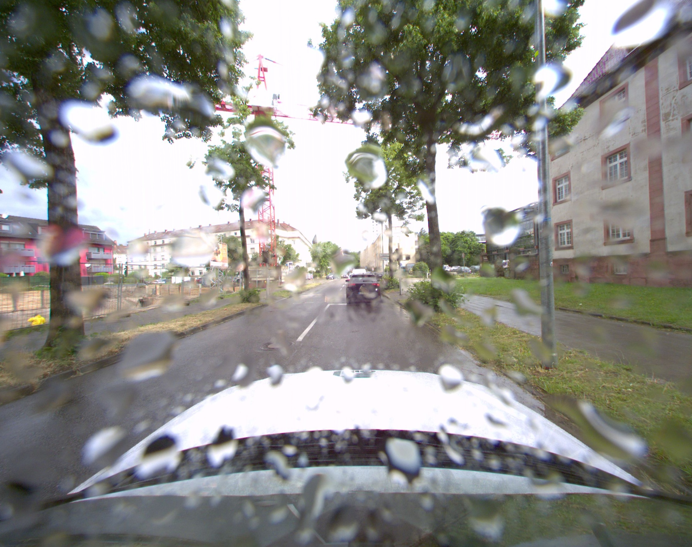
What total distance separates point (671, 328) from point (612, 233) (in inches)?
552

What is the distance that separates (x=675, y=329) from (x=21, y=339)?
48.2ft

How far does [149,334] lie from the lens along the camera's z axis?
6.59m

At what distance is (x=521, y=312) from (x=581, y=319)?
1.44 metres

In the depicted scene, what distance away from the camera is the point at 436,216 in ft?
30.8

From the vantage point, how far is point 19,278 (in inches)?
1416

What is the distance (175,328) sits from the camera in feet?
24.1

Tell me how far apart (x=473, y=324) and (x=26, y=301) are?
176 ft

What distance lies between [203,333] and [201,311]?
14.2ft

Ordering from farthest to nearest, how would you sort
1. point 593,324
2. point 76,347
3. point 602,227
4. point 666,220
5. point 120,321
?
point 602,227
point 666,220
point 120,321
point 593,324
point 76,347

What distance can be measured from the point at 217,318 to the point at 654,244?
20573 mm

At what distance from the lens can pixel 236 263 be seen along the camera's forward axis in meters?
52.6

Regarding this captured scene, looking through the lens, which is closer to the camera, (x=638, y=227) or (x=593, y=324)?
(x=593, y=324)

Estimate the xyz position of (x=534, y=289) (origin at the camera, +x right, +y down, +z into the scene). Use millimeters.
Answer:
(8974, 829, 12683)

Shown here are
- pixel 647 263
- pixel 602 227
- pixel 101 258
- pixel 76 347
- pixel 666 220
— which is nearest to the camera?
pixel 76 347

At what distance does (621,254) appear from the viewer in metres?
14.6

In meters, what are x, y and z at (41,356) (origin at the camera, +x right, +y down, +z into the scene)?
(-5.46, 1.47, 4.58)

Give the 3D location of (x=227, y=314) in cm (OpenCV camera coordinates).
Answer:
(-480, 164, 1003)

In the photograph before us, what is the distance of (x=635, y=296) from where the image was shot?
338 inches

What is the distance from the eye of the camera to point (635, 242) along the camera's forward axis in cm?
1390

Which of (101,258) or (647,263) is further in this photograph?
(101,258)

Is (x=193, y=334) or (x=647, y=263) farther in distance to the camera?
(x=647, y=263)

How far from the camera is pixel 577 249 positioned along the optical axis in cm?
1750
